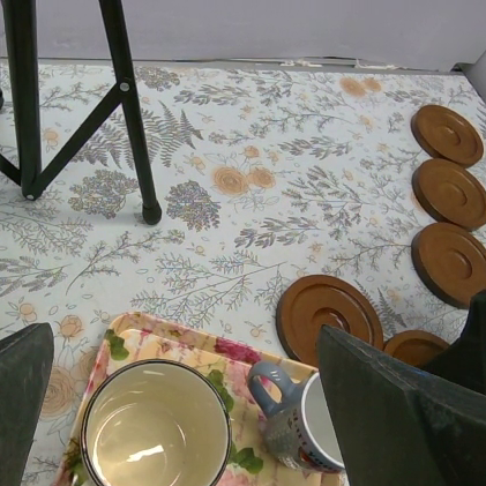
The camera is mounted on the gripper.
Stitching this image onto the left end of a panorama, would the coaster at (318,300) sit nearer the stitch line than the far edge?
Yes
If a scanner read the photo column by column starting from the right, which would it reach first: the grey-blue cup at (299,438) or the cream cup at (156,435)?
The grey-blue cup
To line the grey-blue cup at (299,438) up vertically with the cream cup at (156,435) in the picture, must the grey-blue cup at (299,438) slide to the right?
No
